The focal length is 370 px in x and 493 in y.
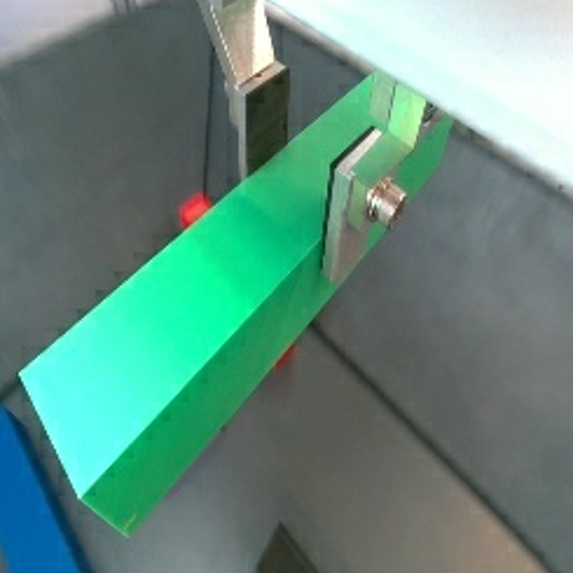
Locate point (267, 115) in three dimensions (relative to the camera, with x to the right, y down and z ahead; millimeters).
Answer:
(-8, -55, 156)

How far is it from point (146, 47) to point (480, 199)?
396 mm

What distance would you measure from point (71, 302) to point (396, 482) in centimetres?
36.9

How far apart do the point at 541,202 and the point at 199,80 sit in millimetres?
404

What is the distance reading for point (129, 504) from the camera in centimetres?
12.1

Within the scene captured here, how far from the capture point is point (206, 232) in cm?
14.7

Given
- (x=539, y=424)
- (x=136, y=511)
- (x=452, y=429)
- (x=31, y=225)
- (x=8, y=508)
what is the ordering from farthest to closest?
(x=31, y=225) > (x=452, y=429) > (x=539, y=424) > (x=8, y=508) > (x=136, y=511)

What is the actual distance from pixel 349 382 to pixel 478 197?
0.597 feet

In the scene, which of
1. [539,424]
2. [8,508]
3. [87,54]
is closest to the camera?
[8,508]

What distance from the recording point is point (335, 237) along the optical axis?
13.7 cm

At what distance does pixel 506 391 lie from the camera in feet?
1.076

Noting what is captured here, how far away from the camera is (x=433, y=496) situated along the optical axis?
1.116 feet

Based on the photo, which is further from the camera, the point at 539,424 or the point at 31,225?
the point at 31,225

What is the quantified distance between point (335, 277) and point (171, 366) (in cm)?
7.1

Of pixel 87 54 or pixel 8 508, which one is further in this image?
pixel 87 54

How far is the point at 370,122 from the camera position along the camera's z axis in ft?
0.611

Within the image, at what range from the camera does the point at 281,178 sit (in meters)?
0.164

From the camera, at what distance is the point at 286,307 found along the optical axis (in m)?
0.149

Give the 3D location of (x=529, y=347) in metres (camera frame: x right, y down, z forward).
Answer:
(0.210, 0.039, 0.319)

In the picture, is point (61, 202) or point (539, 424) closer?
point (539, 424)

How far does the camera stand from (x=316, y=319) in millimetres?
415

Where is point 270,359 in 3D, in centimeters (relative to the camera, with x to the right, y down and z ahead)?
(-0.7, 2.4, 16.0)

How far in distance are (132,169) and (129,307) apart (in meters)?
0.351
